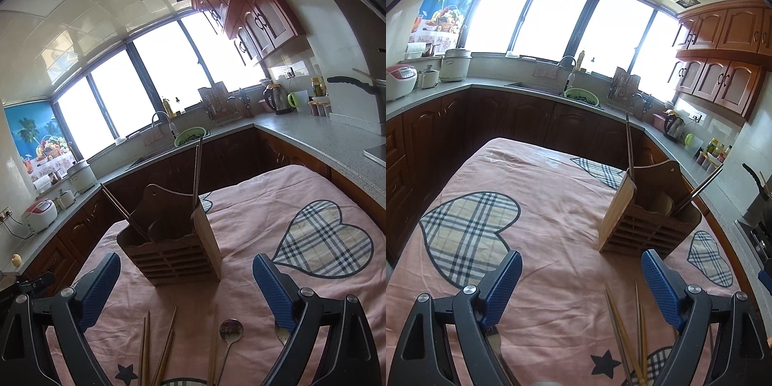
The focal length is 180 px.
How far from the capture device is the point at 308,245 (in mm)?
273

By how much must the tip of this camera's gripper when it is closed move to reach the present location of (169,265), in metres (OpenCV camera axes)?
(-0.035, 0.080, 0.166)

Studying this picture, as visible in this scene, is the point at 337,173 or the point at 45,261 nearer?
the point at 337,173

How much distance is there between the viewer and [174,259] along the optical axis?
11.20 inches

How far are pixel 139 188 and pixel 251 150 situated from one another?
0.974m

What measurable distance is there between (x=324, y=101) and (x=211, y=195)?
0.836 meters

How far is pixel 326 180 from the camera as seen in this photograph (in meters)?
0.412

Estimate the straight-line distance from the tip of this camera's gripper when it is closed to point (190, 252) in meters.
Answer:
0.151

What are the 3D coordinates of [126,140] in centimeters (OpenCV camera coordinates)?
(-73.9, -59.9, 189.7)

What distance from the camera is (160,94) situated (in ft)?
5.831

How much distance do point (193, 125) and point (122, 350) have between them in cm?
183.6

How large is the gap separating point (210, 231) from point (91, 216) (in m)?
1.308

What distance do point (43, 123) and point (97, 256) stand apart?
6.891 ft

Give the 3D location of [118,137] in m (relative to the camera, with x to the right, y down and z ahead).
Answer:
(-0.853, -0.659, 1.939)

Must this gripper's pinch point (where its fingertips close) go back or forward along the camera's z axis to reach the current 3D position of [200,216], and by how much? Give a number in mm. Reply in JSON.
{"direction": "forward", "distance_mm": 155}

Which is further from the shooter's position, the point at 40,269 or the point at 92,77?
the point at 92,77

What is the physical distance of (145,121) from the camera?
1.908 meters

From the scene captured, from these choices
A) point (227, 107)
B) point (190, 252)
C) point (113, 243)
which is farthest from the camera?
point (227, 107)

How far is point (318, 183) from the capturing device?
40.5cm

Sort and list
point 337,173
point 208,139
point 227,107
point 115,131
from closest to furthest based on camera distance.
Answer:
point 337,173 → point 208,139 → point 227,107 → point 115,131

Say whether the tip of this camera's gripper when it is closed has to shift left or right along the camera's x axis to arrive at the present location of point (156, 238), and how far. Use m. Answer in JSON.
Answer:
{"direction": "left", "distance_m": 0.053}

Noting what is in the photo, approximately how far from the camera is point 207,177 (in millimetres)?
1466

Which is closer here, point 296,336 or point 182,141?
point 296,336

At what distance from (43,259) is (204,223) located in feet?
3.563

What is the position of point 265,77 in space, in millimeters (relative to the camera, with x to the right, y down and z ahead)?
(826, -1323, 1661)

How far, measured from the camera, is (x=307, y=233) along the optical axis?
11.59 inches

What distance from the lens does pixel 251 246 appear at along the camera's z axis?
337mm
